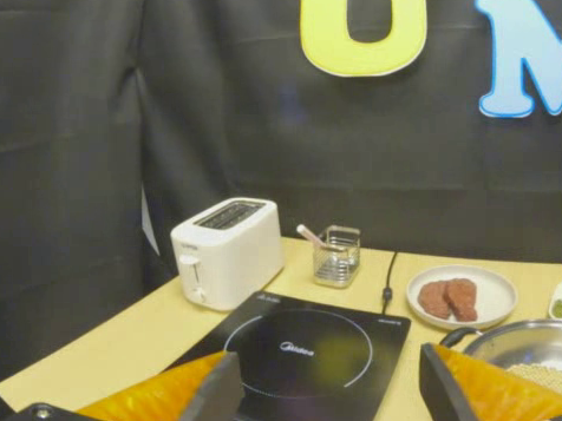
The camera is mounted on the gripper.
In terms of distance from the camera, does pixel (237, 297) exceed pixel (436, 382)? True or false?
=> true
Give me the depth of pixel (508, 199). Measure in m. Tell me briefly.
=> Close to 0.750 metres.
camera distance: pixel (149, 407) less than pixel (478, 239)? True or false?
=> true
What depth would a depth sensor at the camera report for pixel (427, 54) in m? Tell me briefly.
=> 0.714 metres from the camera.
